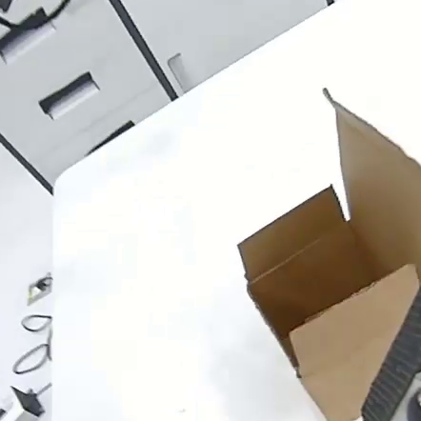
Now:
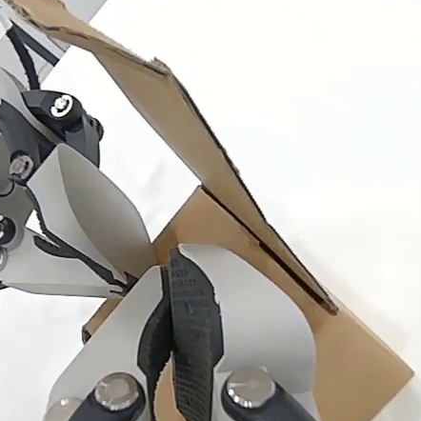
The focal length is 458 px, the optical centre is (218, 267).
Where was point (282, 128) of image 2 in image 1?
hidden
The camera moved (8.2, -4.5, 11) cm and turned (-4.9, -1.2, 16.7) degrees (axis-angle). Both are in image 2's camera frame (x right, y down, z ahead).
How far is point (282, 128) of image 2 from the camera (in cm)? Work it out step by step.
Match in image 1: hidden, so can't triangulate
Estimated depth ≈ 28.5 cm
